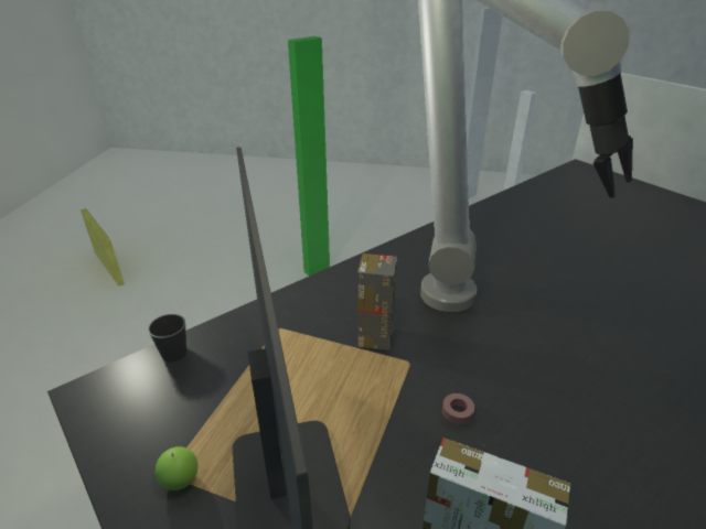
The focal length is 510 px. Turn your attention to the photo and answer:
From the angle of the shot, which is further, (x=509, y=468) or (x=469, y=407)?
(x=469, y=407)

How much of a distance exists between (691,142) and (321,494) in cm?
161.2

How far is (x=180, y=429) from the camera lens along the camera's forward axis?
935mm

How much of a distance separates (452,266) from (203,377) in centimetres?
58.7

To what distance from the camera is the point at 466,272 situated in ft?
3.770

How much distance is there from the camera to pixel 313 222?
109.53 inches

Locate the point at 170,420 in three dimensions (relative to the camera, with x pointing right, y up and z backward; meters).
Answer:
(-0.341, -0.292, -0.952)

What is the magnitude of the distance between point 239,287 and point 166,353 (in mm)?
1830

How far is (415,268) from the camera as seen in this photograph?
136.5 centimetres

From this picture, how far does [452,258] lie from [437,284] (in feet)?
0.346

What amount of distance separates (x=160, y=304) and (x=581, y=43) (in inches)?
95.90

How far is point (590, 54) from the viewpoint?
854 mm

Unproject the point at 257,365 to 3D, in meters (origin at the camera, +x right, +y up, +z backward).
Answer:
(-0.128, -0.135, -0.681)

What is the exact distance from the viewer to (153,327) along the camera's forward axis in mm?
1069

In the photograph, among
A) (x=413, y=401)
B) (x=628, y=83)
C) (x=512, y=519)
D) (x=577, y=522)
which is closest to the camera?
(x=512, y=519)

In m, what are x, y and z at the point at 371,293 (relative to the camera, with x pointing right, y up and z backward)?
(0.037, -0.059, -1.027)

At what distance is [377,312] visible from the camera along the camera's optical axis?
1051 mm

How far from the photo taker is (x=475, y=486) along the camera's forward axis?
2.059 feet

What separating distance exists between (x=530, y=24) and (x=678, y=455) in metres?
0.790

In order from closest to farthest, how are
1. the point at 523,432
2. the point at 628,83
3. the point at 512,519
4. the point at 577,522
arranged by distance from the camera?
1. the point at 512,519
2. the point at 577,522
3. the point at 523,432
4. the point at 628,83

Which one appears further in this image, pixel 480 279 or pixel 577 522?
pixel 480 279

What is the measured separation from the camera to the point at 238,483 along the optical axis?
2.733 feet
